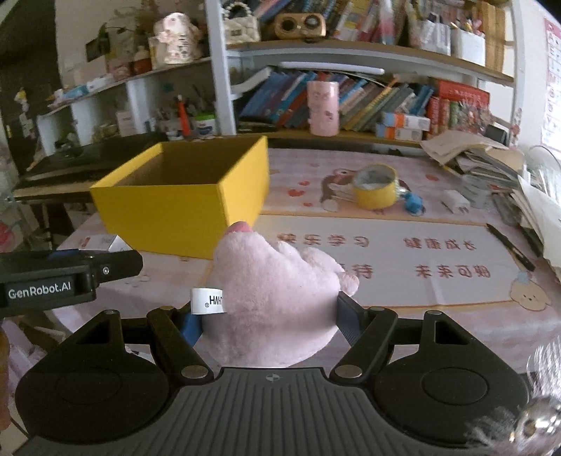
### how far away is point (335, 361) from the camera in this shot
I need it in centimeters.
~22.7 centimeters.

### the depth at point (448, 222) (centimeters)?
~38.9 centimeters.

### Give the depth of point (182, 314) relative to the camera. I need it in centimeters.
~9.8 centimeters.

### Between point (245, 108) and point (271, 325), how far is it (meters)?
~0.799 meters.

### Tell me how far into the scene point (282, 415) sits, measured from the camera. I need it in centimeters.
~4.3 centimeters.

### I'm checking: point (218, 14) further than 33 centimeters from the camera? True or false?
True.

